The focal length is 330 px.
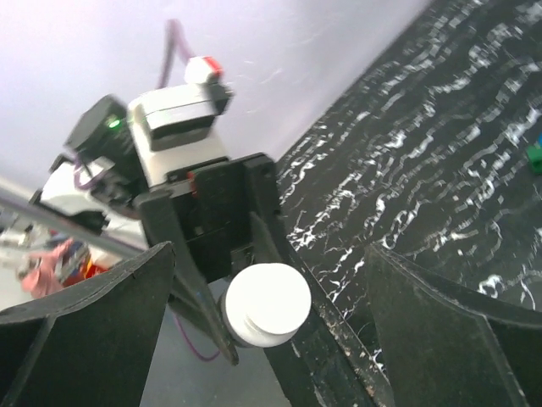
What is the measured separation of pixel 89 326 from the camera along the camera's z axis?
0.263 feet

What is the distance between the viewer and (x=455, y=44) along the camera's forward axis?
66.4 centimetres

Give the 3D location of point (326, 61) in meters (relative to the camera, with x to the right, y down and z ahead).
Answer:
(0.135, -0.356, 0.811)

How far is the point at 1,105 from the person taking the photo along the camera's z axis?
23.92 inches

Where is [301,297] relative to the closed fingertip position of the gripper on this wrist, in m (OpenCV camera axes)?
(0.018, 0.031, 0.038)

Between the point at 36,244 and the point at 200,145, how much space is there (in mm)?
1401

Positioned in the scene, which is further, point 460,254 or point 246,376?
point 246,376

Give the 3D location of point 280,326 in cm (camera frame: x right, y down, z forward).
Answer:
(0.5, 6.5, 18.1)

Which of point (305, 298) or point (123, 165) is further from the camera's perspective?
point (123, 165)

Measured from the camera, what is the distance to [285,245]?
0.815ft

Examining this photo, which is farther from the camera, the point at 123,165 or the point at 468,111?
the point at 468,111

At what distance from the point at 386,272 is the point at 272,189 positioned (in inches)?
5.55

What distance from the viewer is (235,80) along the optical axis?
2.465ft

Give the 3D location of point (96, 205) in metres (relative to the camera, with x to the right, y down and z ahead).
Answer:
(-0.250, -0.002, 0.471)

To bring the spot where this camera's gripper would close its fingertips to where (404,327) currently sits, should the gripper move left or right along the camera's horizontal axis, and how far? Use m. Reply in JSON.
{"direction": "right", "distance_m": 0.043}

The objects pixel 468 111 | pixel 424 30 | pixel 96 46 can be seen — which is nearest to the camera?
pixel 468 111

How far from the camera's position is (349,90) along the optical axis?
0.806 m

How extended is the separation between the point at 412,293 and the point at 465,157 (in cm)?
52.8

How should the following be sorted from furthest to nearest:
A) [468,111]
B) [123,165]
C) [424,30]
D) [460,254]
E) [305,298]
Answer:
[424,30], [468,111], [460,254], [123,165], [305,298]

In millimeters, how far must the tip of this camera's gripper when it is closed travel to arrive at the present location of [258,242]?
116

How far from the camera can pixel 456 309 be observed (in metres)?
0.076

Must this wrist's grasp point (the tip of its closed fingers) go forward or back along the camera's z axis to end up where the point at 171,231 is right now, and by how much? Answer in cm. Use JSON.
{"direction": "forward", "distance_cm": 6.8}

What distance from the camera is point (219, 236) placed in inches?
10.33

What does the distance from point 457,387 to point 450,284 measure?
0.097 feet

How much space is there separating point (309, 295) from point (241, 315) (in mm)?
40

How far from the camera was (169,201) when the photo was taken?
0.214m

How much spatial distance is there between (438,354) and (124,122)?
26.1 cm
